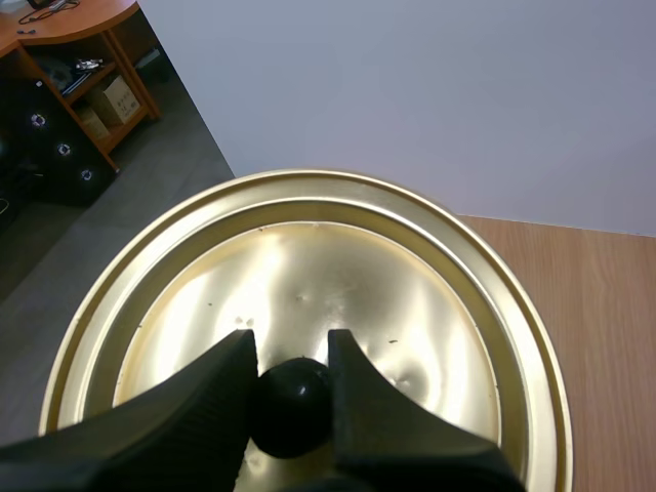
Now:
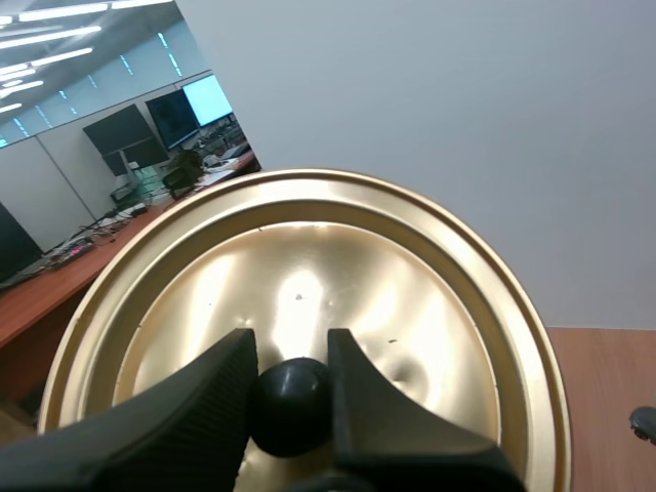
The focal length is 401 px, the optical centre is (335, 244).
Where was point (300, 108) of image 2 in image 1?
out of view
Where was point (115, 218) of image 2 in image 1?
out of view
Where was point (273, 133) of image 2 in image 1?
out of view
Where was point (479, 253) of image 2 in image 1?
moved
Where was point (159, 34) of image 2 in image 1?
out of view
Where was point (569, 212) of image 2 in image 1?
[534, 86]
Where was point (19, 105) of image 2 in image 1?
out of view
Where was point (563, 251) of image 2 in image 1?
[512, 135]
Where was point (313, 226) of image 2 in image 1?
moved
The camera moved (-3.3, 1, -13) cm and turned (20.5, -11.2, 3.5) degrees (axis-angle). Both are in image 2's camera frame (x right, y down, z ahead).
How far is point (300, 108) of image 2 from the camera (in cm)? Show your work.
In image 1: out of view, so can't triangulate
Estimated depth: about 56.9 cm
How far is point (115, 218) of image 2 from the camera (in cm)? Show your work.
In image 1: out of view, so can't triangulate
Estimated depth: about 234.4 cm
